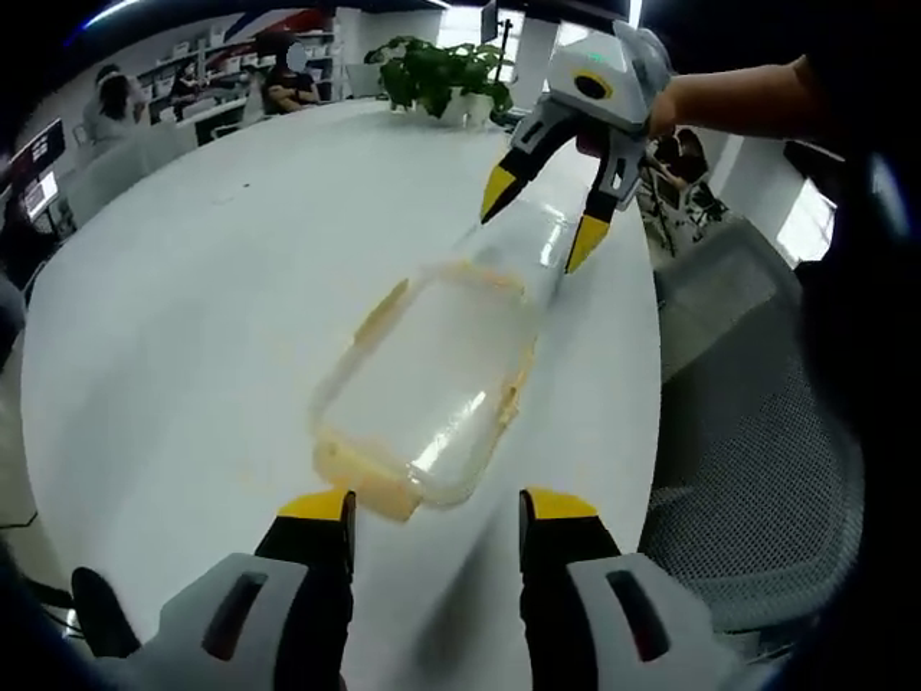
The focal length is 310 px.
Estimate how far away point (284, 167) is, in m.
0.39
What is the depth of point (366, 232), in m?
0.29
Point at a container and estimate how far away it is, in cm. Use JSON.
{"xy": [413, 411], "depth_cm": 17.9}
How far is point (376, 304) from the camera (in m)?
0.23
